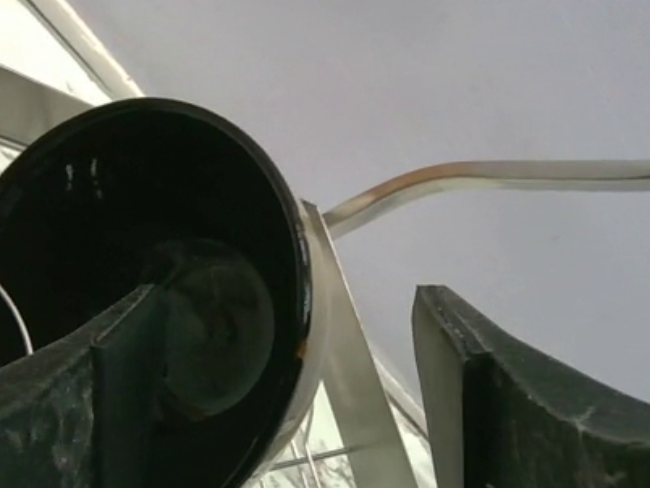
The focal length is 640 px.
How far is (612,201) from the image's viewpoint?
17.14 inches

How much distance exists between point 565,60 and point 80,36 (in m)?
0.29

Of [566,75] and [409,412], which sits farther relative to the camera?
[409,412]

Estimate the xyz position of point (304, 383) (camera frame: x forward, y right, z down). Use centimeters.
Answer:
(13.6, -0.4, 2.9)

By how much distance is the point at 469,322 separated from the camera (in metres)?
0.11

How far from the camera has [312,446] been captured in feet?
1.24

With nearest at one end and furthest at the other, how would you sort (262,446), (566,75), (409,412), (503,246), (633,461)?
(633,461)
(262,446)
(566,75)
(503,246)
(409,412)

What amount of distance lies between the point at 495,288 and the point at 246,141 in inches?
14.54

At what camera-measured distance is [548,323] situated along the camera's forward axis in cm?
50.3

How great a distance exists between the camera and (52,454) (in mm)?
83

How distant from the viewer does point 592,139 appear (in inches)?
16.14

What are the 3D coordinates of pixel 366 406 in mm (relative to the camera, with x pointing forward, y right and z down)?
(316, 20, 79)

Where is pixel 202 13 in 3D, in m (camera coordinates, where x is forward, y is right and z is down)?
(0.371, -0.072, -0.137)

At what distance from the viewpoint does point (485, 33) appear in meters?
0.37

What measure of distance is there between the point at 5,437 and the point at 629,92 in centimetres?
40.7

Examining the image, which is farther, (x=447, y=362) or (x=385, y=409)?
(x=385, y=409)

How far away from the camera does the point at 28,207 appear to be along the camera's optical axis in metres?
0.18

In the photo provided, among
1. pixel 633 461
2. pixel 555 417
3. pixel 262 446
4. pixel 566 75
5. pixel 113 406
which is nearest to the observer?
pixel 633 461

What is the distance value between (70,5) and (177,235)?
0.837 feet

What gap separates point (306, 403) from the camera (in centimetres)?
14.2

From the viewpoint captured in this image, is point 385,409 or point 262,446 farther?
point 385,409

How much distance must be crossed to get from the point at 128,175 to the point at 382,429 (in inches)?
7.49

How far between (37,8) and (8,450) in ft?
1.17
